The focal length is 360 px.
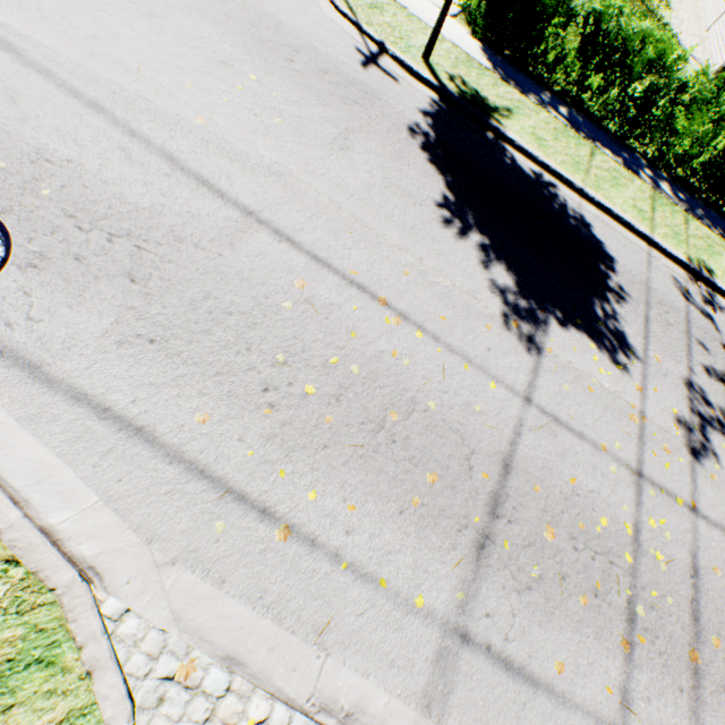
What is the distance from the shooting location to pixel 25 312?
318 centimetres

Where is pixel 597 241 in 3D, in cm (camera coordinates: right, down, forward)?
(447, -229, 689)

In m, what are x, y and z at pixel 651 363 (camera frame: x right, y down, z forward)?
(4.65, 0.01, 5.82)

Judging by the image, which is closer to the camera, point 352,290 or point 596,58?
point 352,290

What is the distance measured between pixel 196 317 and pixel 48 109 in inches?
121

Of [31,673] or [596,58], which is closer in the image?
[31,673]

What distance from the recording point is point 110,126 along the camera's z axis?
4281 millimetres

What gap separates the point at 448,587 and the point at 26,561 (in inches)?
129

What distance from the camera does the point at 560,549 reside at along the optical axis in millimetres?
3873

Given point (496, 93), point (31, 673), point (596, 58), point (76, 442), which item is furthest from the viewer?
point (596, 58)

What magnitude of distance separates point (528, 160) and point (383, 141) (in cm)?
336

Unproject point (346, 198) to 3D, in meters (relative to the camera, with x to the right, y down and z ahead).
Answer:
(-0.23, -2.30, 5.09)

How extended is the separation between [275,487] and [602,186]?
882cm

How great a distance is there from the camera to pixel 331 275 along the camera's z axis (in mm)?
4434

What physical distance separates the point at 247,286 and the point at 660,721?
596cm

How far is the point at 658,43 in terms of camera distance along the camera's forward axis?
300 inches

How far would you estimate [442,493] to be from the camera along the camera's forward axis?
371cm

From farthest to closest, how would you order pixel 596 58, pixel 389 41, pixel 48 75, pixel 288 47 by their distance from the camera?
pixel 596 58 → pixel 389 41 → pixel 288 47 → pixel 48 75

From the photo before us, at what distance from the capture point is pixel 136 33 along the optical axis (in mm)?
5090

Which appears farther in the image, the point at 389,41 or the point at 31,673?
the point at 389,41

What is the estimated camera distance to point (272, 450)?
335 cm

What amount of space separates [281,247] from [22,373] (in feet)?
8.95

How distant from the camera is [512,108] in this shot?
7863 mm
